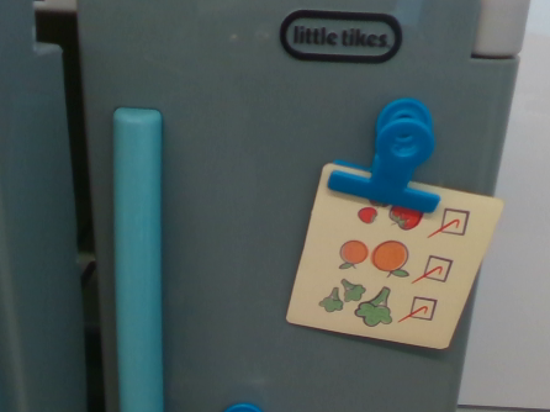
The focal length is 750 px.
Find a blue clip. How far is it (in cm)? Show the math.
Position in the image: (396, 151)
Edge pixels: (381, 201), (406, 98)
Span in the image = √((406 - 381)² + (201 - 98)²) = 106 px
True span ≈ 4.2 cm
Depth = focal length · true span / span in the image = 750 · 4.2 / 106 = 29.7 cm
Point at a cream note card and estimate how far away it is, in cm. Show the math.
Position in the image: (394, 269)
Edge pixels: (306, 242), (473, 277)
Span in the image = √((473 - 306)² + (277 - 242)²) = 171 px
True span ≈ 7.4 cm
Depth = focal length · true span / span in the image = 750 · 7.4 / 171 = 32.5 cm
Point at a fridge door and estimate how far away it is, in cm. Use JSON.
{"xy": [300, 138], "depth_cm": 31.3}
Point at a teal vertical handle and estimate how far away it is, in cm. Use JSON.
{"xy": [139, 334], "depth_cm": 33.0}
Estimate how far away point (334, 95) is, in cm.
30.4
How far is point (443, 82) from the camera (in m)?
0.301
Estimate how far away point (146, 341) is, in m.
0.331
